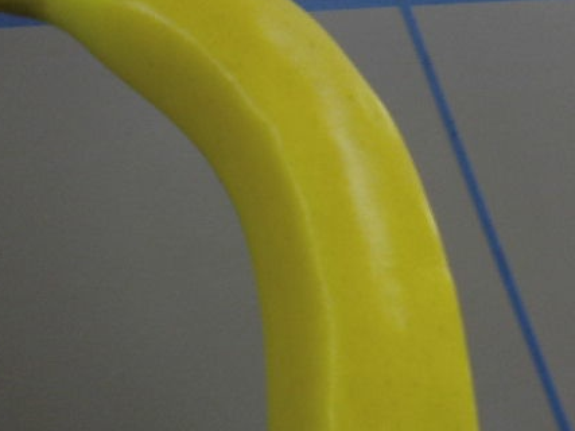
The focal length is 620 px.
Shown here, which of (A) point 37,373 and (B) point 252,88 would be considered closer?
(B) point 252,88

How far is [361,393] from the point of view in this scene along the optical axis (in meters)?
0.089

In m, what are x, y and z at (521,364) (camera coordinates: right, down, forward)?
(0.151, 0.096, 0.397)

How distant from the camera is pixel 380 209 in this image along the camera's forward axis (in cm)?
9.7

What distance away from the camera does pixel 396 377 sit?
8.9cm

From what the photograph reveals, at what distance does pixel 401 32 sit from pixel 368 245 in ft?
1.191

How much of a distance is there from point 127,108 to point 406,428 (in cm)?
27.6

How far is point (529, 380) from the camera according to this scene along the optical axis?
39.6cm

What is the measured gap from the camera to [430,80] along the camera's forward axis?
1.401 ft

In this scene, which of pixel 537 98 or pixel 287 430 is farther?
pixel 537 98

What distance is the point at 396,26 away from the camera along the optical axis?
426mm

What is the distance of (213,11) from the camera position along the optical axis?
0.365 ft

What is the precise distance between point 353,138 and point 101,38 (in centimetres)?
5.6

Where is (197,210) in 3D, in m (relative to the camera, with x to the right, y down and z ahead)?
(-0.047, -0.002, 0.331)

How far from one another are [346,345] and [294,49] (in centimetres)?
5.1

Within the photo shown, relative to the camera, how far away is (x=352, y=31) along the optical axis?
1.340 feet

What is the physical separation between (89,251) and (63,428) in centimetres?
8.1

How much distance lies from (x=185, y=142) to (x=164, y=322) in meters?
0.097

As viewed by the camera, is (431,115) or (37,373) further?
(431,115)

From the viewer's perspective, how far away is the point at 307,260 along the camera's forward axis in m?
0.096

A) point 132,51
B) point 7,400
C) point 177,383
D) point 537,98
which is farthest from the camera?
point 537,98

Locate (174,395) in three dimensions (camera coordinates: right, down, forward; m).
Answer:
(-0.054, 0.087, 0.301)

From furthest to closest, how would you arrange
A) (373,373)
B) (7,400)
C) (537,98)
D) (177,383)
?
1. (537,98)
2. (177,383)
3. (7,400)
4. (373,373)
